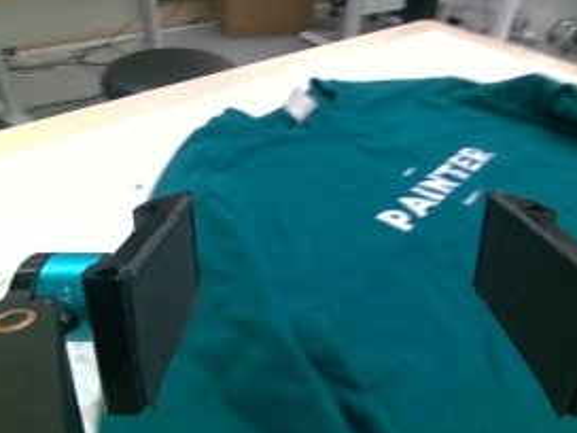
Operator: Quick one: the point at (x=361, y=417) or the point at (x=533, y=156), which is farther out from the camera?
Robot: Of the pair the point at (x=533, y=156) and the point at (x=361, y=417), the one farther out is the point at (x=533, y=156).
Operator: Length of the straight line joining the point at (x=408, y=270) and the point at (x=264, y=88) (metres)?
Robot: The distance from the point at (x=408, y=270) to the point at (x=264, y=88) is 0.269 metres.
Operator: Range to the point at (x=408, y=270) (metres)?
Robot: Measured from the camera, the point at (x=408, y=270) is 0.265 metres away.
Operator: The point at (x=81, y=349) or the point at (x=563, y=111): which one is nearer the camera?
Robot: Of the point at (x=81, y=349) and the point at (x=563, y=111), the shallower in depth is the point at (x=81, y=349).
Operator: In the actual world, the point at (x=310, y=391) is how far from the point at (x=361, y=417) (metres)?
Robot: The distance of the point at (x=310, y=391) from the point at (x=361, y=417) is about 0.024 metres.
Operator: Find the depth of the point at (x=264, y=88). Report lengths in metres.
Robot: Relative to the camera, the point at (x=264, y=88) sits at a depth of 0.461 metres.
Operator: Tell me the distance from the viewpoint to the point at (x=310, y=391). Report lengths in metres.
Robot: The point at (x=310, y=391) is at a depth of 0.189 metres.
